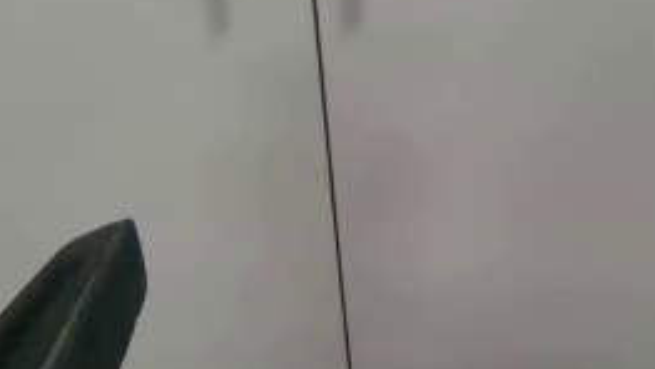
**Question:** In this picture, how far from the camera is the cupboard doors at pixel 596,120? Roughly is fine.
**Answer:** 0.55 m

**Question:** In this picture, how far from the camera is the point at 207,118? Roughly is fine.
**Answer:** 0.55 m

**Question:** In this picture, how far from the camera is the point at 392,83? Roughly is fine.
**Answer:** 0.53 m

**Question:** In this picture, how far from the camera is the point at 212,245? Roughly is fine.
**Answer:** 0.61 m

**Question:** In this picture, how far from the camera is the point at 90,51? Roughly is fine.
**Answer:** 0.52 m

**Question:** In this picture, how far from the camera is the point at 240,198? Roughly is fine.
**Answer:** 0.59 m

